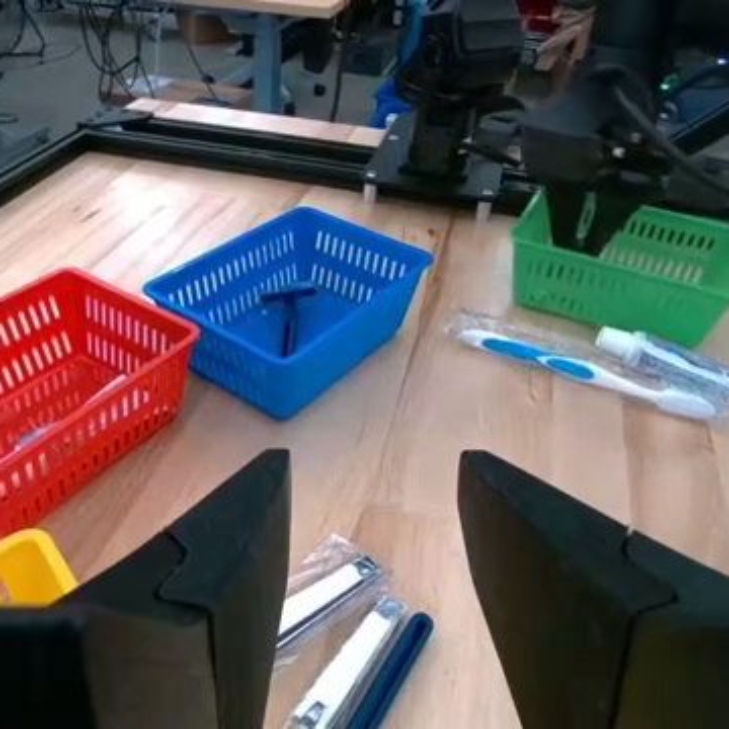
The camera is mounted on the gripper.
required TCP move to reach the yellow basket near (15, 574) (centimeters; count right and up and forward as positive) = [-12.3, -9.7, 10.3]
distance, fingertips to the toothbrush near (681, 403) (centimeters) = 35.1
